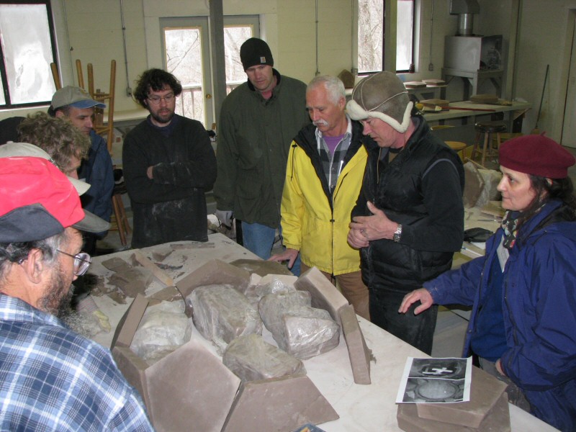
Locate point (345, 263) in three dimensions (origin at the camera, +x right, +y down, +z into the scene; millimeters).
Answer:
(286, 236, 2689)

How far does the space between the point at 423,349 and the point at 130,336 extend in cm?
123

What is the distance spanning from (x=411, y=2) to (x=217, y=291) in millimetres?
8358

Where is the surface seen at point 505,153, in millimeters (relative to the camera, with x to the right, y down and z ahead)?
(715, -207, 1764)

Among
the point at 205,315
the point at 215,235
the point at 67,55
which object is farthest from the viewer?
the point at 67,55

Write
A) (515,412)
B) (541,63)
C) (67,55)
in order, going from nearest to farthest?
(515,412) < (67,55) < (541,63)

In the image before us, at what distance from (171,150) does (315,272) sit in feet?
4.50

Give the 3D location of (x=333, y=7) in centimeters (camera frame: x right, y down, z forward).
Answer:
(70, -322, 830)

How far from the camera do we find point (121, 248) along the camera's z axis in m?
4.57

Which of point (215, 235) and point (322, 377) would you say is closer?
point (322, 377)

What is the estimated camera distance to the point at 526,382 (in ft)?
5.49

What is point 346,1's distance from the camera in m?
8.42

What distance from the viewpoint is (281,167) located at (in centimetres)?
335

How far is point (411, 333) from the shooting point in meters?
2.32

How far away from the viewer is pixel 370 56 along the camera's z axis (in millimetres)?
9188

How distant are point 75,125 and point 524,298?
7.45 ft

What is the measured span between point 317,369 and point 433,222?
760 mm

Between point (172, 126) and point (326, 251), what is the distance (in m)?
1.26

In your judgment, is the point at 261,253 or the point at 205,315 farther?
the point at 261,253

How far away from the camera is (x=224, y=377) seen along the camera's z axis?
176 centimetres

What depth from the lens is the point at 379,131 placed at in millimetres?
2260

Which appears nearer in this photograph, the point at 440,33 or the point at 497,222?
the point at 497,222

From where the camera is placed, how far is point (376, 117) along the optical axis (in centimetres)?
222
